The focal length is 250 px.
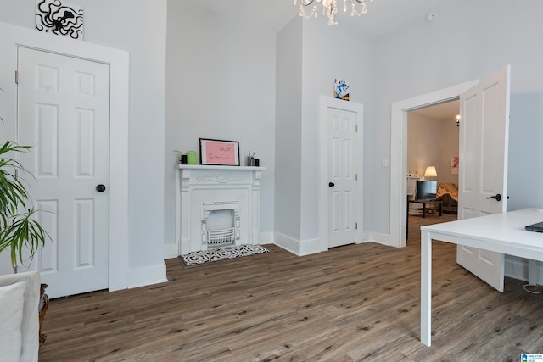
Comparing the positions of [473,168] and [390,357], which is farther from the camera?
[473,168]

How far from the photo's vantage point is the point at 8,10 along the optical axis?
6.19 ft

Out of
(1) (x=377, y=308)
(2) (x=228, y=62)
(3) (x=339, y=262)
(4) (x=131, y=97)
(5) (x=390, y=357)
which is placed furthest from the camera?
(2) (x=228, y=62)

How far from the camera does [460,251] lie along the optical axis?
2.93 metres

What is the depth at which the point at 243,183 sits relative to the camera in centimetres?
370

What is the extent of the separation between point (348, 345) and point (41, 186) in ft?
8.39

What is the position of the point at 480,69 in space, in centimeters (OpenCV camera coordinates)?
(240, -129, 285)

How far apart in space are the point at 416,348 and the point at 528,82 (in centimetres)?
284

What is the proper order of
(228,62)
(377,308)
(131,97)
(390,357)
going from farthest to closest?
(228,62) → (131,97) → (377,308) → (390,357)

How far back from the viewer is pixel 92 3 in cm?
212

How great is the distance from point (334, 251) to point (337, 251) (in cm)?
4

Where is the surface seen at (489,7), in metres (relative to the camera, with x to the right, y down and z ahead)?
(2.43, -1.94, 2.77)

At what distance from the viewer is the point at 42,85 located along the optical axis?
2.00 meters

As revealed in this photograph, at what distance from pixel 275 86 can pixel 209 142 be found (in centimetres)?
144

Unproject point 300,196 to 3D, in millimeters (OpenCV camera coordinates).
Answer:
(399, 208, 3385)

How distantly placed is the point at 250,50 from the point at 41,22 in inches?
96.8

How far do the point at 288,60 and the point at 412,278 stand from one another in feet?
10.5

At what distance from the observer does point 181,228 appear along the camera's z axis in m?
3.28

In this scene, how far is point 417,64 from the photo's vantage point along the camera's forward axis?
11.6 feet

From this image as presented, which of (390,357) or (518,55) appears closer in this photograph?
(390,357)

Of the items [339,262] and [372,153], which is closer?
[339,262]

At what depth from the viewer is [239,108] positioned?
372 cm

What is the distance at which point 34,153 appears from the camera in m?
1.98
